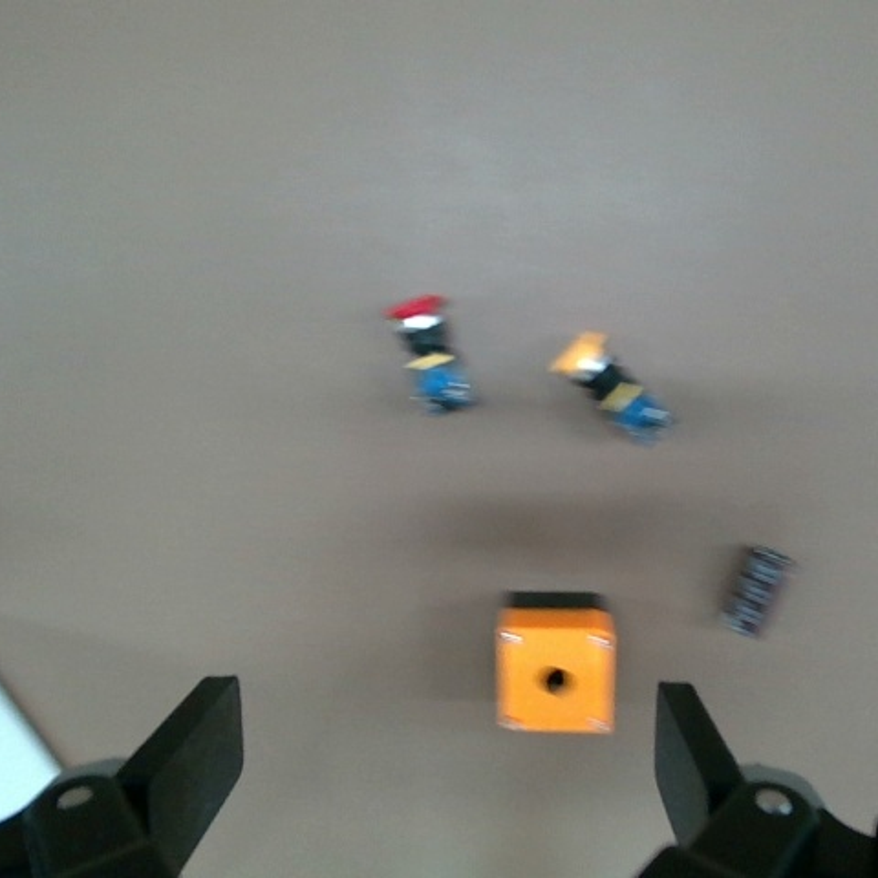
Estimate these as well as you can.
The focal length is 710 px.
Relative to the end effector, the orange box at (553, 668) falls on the right.
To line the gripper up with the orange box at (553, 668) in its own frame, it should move 0.049 metres to the right and 0.135 metres down.
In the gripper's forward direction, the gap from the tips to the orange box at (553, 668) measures 0.313 metres.
